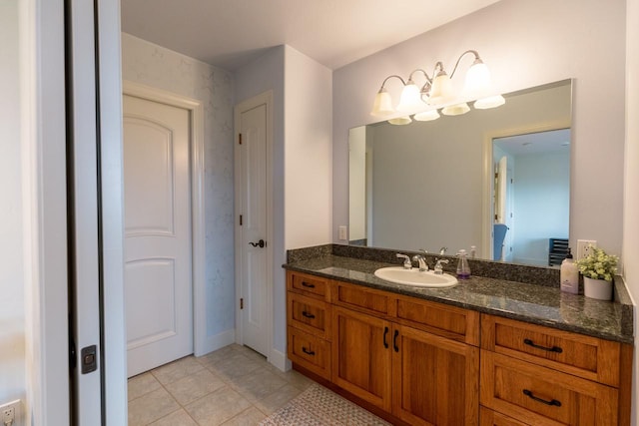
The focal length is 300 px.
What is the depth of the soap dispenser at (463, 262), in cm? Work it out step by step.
Edges: (463, 249), (463, 279)
True span ~ 18.4 cm
Span in the image = 279 - 249 = 30 px
Depth = focal length * true span / span in the image = 300 * 18.4 / 30 = 184.0 cm
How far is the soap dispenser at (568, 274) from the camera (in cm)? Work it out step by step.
Edges: (569, 247), (569, 293)
True span ~ 22.5 cm
Span in the image = 293 - 247 = 46 px
Depth = focal length * true span / span in the image = 300 * 22.5 / 46 = 146.7 cm
